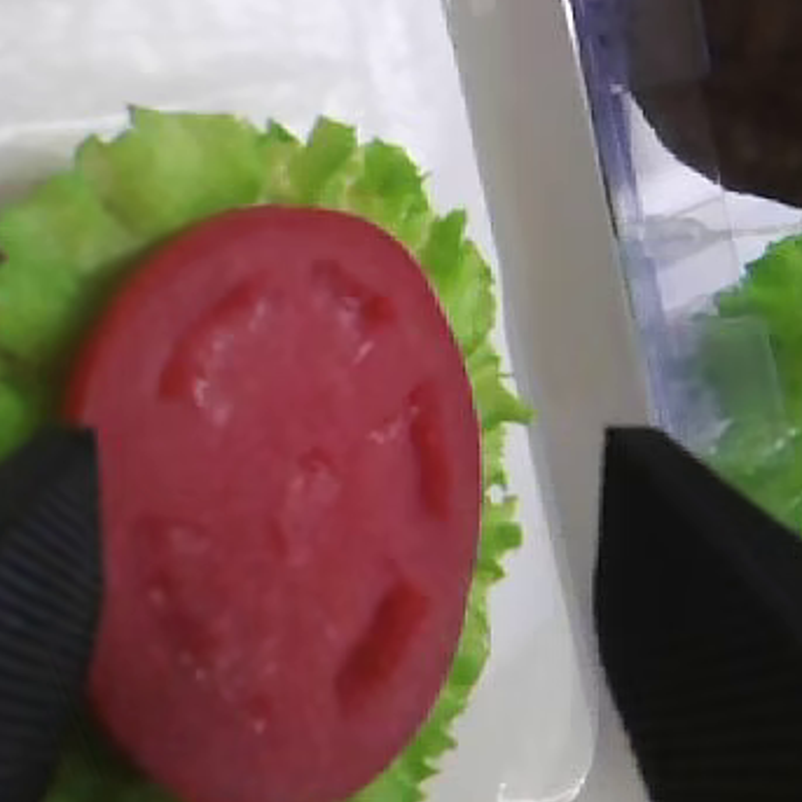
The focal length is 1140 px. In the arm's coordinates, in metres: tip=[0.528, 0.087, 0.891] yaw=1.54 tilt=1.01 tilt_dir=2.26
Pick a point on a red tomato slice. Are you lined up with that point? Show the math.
Red tomato slice: at (288, 508)
Spot straight below the gripper: (147, 508)
Error right in the picture ≈ 0.024 m
Error up in the picture ≈ 0.000 m
Picture right, in the arm's axes = (cos(yaw), sin(yaw)) = (cos(1.54), sin(1.54)) = (0.031, 1.000)
Picture up, in the arm's axes = (-sin(yaw), cos(yaw)) = (-1.000, 0.031)
Move = error right · picture right + error up · picture up = 0.024 · (0.031, 1.000) + 0.000 · (-1.000, 0.031) = (0.001, 0.024) m
Goal = tip + move = (0.528, 0.087) + (0.001, 0.024) = (0.529, 0.111) m
Length of the move = √(0.001² + 0.024²) = 0.024 m
Lined up (within 0.02 m)? 0.024 ≥ 0.02, so no
